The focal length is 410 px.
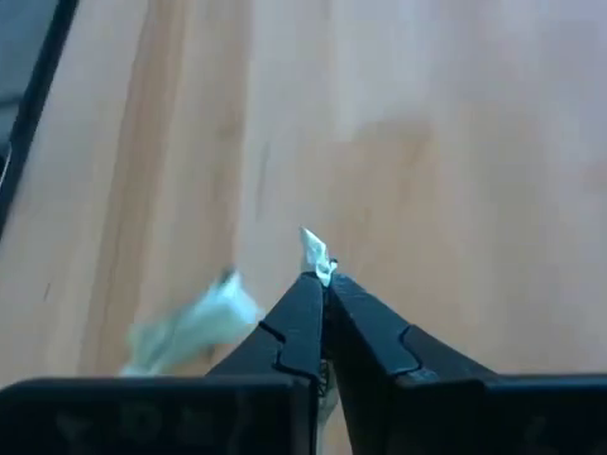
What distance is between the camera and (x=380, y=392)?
0.07 m

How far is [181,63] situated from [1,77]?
0.14 meters

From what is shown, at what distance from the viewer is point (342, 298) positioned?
0.295 feet

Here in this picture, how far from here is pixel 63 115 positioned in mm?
239

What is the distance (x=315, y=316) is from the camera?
8.0cm

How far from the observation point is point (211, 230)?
181mm

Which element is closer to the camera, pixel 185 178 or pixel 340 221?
pixel 340 221

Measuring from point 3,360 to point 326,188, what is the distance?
16.5 cm

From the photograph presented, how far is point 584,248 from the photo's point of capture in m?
0.14

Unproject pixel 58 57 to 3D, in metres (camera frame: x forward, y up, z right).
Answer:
(0.264, 0.112, -0.161)

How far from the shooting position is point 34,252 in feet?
0.67

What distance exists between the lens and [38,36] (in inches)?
10.99

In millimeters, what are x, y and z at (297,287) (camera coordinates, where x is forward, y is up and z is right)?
(97, -14, -1)

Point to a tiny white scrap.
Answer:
(315, 250)

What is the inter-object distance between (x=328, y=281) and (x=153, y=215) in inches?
4.72

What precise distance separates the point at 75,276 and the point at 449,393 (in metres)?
0.19

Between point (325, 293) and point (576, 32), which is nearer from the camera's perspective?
point (325, 293)

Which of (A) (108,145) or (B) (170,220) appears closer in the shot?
(B) (170,220)
